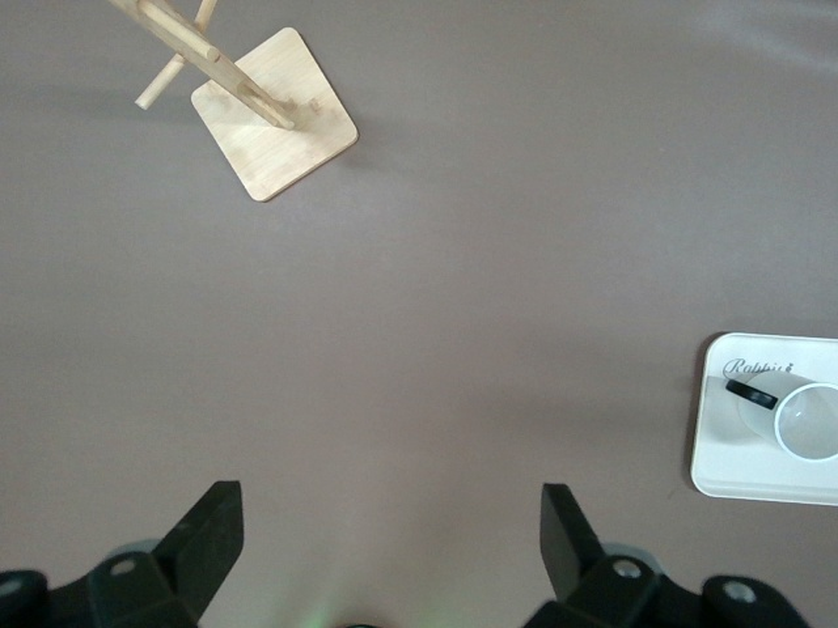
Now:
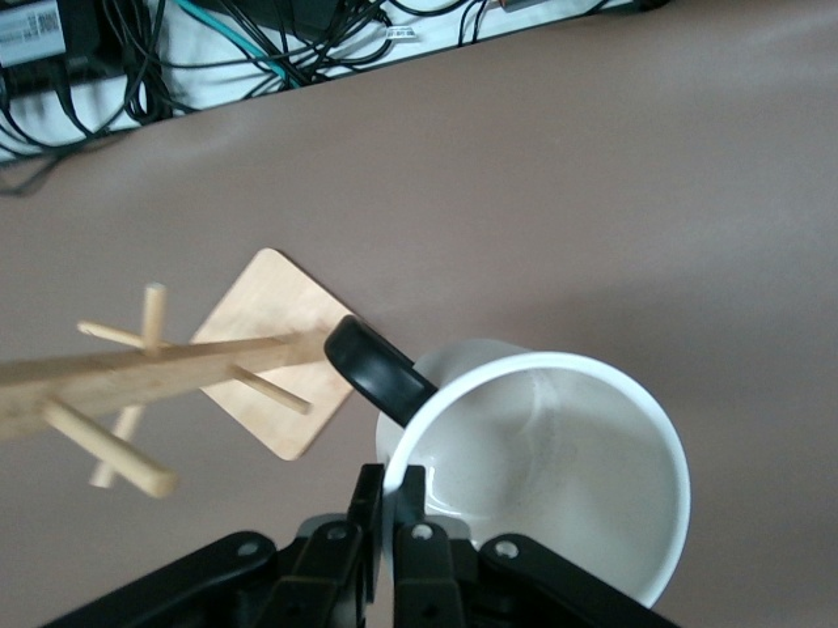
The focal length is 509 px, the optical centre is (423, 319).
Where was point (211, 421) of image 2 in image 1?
[204, 152]
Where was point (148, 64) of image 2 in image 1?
out of view
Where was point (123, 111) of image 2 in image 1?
out of view
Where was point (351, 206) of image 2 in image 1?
[367, 18]
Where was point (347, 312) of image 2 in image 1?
[337, 101]
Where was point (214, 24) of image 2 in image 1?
out of view
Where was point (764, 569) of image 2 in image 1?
[565, 385]
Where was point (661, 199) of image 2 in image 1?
[598, 99]
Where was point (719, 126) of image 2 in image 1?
[661, 59]
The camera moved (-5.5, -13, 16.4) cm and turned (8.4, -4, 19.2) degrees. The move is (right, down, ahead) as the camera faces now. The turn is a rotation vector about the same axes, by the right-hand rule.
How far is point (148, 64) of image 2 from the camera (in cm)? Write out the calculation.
In image 1: out of view, so can't triangulate
Estimated depth ≈ 50.5 cm
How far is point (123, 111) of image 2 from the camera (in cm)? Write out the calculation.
In image 1: out of view, so can't triangulate
Estimated depth ≈ 53.4 cm
